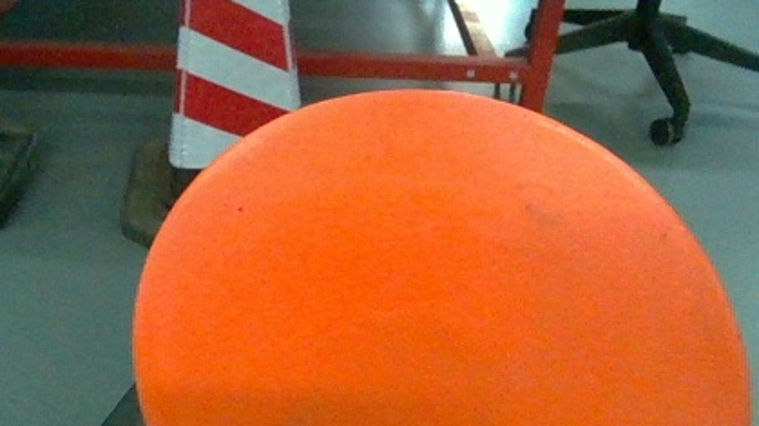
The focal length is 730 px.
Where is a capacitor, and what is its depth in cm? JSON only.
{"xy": [442, 343], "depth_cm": 6.1}
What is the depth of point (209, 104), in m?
1.073
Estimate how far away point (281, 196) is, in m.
0.064
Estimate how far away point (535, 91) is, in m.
1.410
